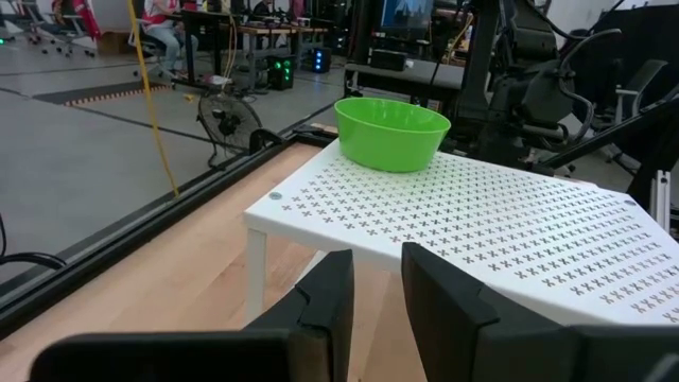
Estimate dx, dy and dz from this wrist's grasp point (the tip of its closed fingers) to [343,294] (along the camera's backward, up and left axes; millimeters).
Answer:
(35, -3, 10)

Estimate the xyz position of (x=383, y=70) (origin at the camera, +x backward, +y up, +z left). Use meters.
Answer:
(-1.240, 0.448, -0.149)

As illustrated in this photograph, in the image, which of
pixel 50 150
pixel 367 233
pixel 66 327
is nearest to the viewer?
pixel 367 233

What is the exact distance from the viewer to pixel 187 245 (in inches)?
17.71

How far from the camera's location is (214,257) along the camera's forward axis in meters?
0.44

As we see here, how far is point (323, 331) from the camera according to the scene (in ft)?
0.19

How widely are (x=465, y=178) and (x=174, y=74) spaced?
4.19 m

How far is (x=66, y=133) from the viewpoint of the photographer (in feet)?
8.50

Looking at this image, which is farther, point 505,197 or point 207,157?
point 207,157

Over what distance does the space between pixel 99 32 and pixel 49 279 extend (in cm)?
511.6

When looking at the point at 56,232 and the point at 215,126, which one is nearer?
the point at 56,232

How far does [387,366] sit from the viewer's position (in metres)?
0.33

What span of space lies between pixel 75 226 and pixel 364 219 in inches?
76.40

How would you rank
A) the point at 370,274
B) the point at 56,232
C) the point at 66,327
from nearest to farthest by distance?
the point at 66,327 → the point at 370,274 → the point at 56,232

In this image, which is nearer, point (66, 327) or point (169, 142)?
point (66, 327)

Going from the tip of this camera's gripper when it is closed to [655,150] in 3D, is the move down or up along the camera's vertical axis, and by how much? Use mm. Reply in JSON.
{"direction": "up", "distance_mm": 106}

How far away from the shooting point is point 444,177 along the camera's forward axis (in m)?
0.32

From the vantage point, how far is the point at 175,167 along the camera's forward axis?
7.546 ft

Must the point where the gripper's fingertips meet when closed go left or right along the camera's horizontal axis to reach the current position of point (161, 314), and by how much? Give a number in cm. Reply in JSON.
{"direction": "left", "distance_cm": 19.4}

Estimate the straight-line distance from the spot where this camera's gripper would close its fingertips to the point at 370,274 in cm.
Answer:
35.3

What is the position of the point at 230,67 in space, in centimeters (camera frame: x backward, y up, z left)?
(-360.4, 133.9, 117.6)

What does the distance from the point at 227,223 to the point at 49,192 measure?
2.00 m

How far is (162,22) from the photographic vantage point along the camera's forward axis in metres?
3.60

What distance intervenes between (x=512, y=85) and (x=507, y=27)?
102mm

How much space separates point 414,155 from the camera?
1.025ft

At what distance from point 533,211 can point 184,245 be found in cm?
40.5

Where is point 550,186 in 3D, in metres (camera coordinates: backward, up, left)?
(-0.335, 0.008, -0.204)
